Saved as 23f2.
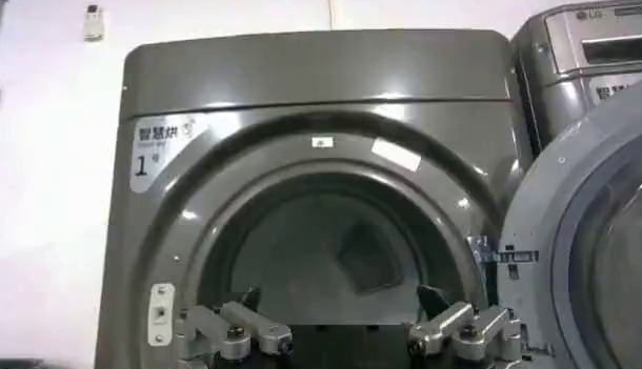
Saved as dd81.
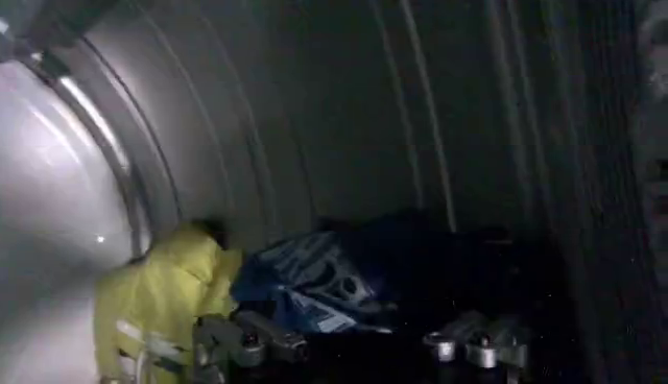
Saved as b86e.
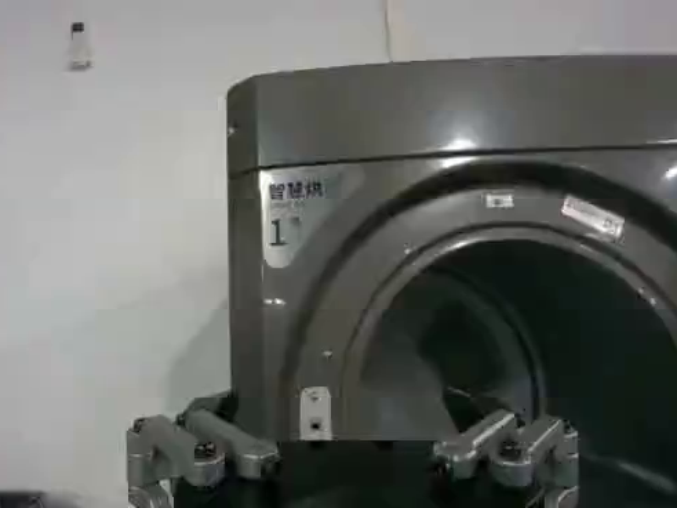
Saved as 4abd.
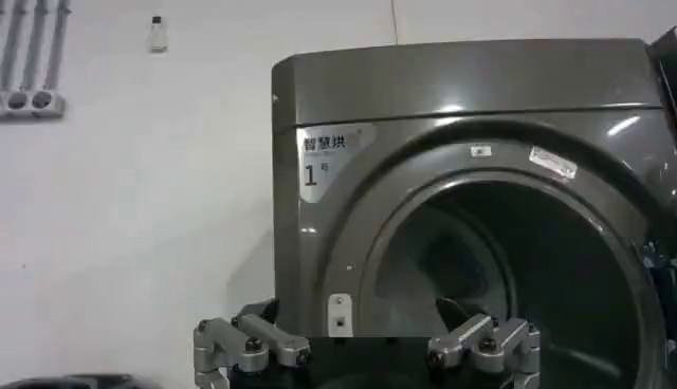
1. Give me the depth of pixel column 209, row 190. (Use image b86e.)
Approx. 0.340 m
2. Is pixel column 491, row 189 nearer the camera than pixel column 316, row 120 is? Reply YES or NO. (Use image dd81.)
YES
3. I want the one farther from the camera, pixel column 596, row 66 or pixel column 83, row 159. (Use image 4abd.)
Pixel column 83, row 159
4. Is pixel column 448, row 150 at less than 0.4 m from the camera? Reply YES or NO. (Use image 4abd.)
YES
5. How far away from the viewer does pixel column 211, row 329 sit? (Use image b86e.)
Approx. 0.318 m
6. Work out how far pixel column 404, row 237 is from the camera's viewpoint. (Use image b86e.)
Approx. 0.192 m
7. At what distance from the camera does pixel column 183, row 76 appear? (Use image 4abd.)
Approx. 0.379 m
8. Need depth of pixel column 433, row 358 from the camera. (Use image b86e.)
Approx. 0.233 m
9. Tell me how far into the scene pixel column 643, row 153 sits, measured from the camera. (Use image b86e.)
Approx. 0.198 m
